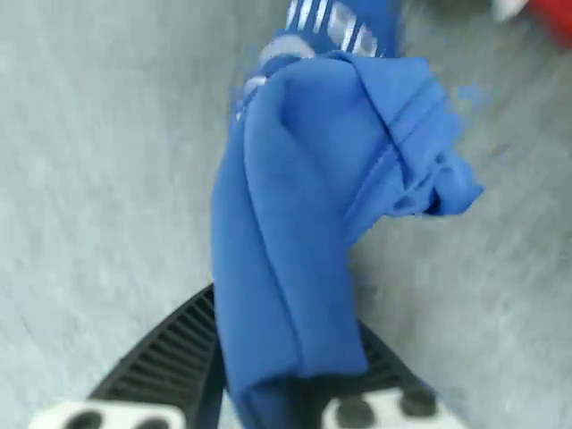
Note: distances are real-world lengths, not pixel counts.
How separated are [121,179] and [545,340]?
0.28 metres

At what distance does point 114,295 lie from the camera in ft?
0.92

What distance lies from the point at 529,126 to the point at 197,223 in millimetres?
201

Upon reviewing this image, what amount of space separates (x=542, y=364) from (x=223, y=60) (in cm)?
26.4

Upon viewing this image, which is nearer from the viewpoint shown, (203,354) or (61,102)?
(203,354)

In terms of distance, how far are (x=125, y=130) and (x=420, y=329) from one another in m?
0.22

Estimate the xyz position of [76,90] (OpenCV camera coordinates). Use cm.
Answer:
(-13.2, -8.0, 25.9)

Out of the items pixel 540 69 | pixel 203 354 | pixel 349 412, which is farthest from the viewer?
pixel 540 69

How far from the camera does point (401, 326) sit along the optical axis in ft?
0.82

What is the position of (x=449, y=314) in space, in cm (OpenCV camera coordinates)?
(10.1, 5.9, 24.6)

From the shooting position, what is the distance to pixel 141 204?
0.26 meters

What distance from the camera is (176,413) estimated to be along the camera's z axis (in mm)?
74

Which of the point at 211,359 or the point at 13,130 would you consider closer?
the point at 211,359

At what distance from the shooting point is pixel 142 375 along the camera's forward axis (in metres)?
0.09

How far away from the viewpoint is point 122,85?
0.826 feet

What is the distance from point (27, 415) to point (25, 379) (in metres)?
0.03

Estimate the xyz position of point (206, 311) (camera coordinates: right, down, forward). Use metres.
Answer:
(-0.021, 0.026, 0.109)

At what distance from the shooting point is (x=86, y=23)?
0.25 meters

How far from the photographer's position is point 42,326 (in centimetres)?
29.8

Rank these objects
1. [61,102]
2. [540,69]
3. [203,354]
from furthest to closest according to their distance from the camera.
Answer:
[61,102], [540,69], [203,354]

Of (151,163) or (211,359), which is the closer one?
(211,359)

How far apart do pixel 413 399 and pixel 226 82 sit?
20.7 cm

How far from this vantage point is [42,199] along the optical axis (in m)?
0.28
